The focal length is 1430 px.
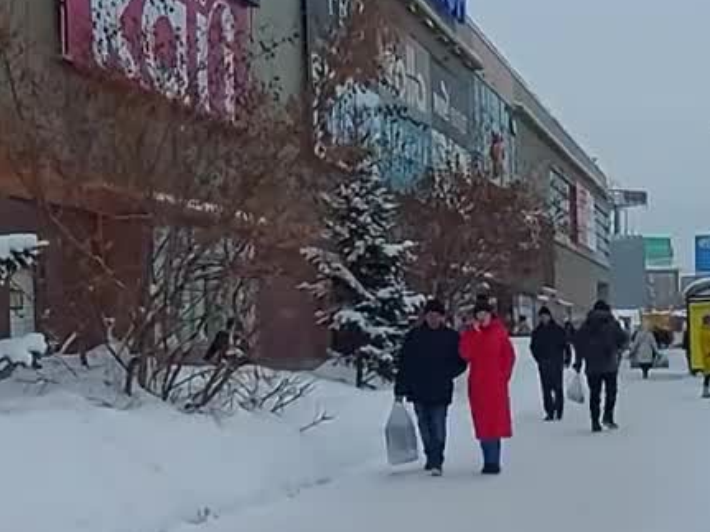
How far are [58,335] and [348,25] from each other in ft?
14.3

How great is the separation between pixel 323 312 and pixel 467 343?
10.9 meters

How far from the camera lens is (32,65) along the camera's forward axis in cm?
1536

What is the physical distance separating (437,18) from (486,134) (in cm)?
688

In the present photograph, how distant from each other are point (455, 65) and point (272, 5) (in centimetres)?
2118

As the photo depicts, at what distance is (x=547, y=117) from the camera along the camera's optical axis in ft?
256

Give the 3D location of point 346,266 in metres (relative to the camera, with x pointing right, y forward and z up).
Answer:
(-0.11, 24.86, 0.00)

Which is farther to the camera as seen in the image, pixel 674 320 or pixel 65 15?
pixel 674 320

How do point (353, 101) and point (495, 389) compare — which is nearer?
point (495, 389)

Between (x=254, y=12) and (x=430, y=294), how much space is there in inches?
276

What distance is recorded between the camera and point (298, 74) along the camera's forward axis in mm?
32658

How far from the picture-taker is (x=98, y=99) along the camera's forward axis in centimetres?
1319

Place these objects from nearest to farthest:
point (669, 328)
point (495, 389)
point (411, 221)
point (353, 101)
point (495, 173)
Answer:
point (495, 389) → point (353, 101) → point (411, 221) → point (495, 173) → point (669, 328)

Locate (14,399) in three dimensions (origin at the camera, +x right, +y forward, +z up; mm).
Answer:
(-2745, 12087, -1092)

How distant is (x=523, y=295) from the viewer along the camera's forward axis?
59605 mm

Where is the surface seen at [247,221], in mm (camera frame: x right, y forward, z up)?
(-958, 13334, 405)

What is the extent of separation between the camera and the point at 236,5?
28633mm

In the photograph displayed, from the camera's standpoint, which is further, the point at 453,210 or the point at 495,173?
the point at 495,173

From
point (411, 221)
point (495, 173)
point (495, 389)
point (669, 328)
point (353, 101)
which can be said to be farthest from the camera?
point (669, 328)

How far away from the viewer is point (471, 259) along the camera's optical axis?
2973cm

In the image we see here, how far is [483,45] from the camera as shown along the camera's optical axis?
57348mm

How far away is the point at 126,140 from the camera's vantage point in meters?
13.0

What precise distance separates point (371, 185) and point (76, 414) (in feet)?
46.8
